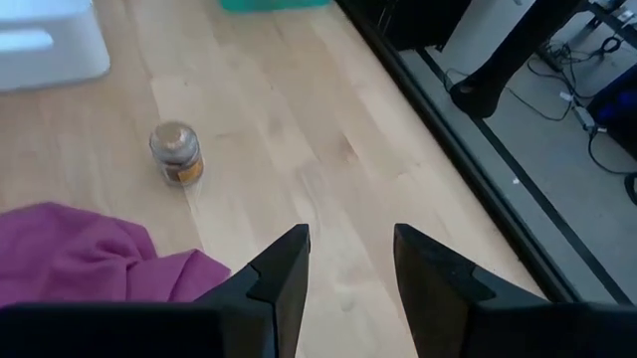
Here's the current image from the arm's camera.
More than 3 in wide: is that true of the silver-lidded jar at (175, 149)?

no

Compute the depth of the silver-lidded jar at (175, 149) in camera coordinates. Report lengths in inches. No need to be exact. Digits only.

11

